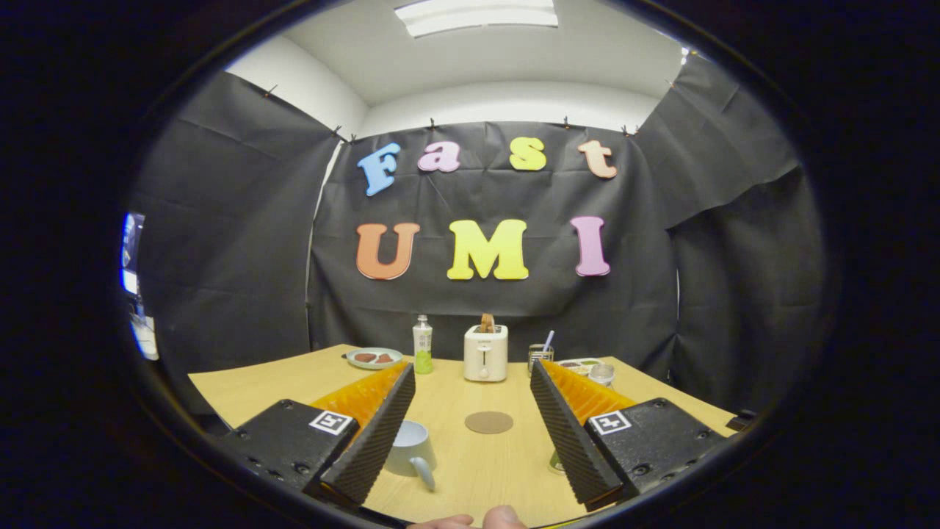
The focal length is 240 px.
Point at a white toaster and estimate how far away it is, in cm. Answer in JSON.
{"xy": [485, 353], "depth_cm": 62.1}
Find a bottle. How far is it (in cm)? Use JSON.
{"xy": [422, 345], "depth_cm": 68.2}
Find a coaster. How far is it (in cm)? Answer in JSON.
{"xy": [489, 422], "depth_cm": 37.9}
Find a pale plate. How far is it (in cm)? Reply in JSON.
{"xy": [374, 358], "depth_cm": 71.0}
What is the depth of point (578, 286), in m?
0.912
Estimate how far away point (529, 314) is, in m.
0.922
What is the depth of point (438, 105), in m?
1.469
